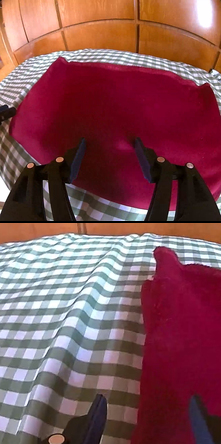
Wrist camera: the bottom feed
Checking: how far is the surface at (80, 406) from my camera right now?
6.9 inches
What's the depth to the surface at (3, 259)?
16.3 inches
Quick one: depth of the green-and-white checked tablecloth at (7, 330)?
10.3 inches
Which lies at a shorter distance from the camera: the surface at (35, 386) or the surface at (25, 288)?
The surface at (35, 386)
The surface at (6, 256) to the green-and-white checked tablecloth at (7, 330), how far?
10.2 inches
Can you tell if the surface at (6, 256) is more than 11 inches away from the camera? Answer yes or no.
Yes
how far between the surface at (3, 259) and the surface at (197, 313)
16.4 inches
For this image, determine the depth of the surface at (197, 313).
8.1 inches
